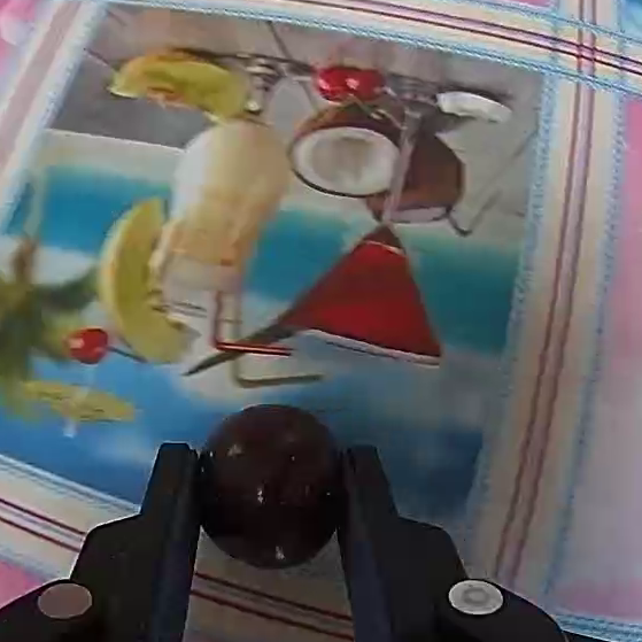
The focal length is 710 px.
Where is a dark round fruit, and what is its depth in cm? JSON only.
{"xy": [269, 499], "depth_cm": 11.1}
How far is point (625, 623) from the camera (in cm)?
12.1
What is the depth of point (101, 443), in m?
0.147
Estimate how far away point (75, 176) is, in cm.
17.3
